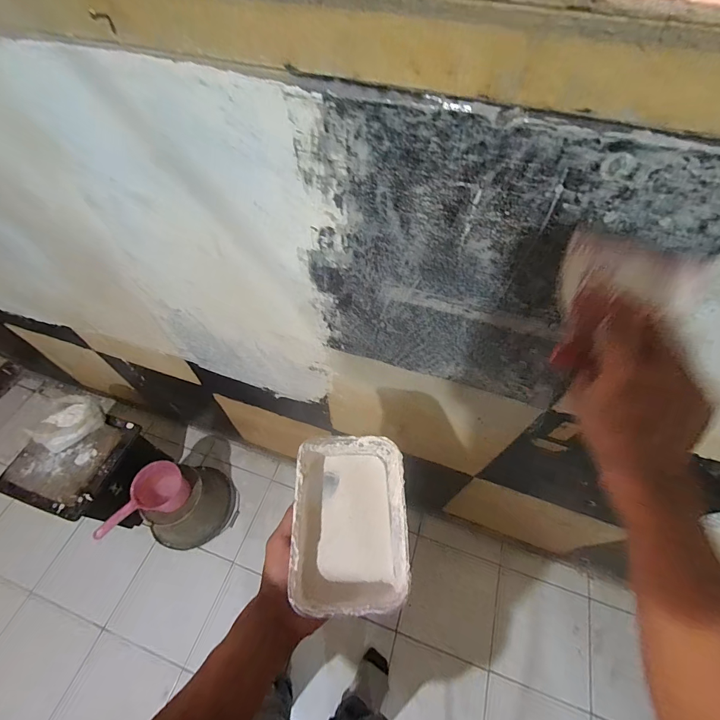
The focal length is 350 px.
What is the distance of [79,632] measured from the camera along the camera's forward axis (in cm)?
113.2

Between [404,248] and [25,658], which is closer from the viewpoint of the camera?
[404,248]

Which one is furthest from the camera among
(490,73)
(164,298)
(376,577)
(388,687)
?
(388,687)

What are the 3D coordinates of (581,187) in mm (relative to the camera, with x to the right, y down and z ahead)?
(188, -147, 297)

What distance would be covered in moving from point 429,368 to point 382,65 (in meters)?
0.406

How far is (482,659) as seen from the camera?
113.3 cm

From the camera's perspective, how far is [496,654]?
1137mm

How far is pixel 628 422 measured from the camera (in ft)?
0.832

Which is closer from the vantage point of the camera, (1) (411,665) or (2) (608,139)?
(2) (608,139)

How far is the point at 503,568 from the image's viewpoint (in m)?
1.230

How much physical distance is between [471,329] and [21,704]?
164.5 centimetres

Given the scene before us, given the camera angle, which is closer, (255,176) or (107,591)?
(255,176)

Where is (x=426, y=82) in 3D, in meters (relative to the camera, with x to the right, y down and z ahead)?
(0.052, -0.217, 0.274)

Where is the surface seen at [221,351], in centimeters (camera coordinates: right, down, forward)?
(-32.1, -2.0, 81.0)

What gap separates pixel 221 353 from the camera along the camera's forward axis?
81.6 cm

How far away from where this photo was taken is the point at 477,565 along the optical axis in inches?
49.04

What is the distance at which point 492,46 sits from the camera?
0.806 ft

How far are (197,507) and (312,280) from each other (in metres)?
1.150

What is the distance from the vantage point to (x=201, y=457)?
1457mm

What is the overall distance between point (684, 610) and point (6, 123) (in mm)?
1280

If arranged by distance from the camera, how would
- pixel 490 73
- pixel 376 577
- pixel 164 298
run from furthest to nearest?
1. pixel 164 298
2. pixel 376 577
3. pixel 490 73

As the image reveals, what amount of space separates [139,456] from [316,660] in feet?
2.838

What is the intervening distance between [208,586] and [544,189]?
150.3cm
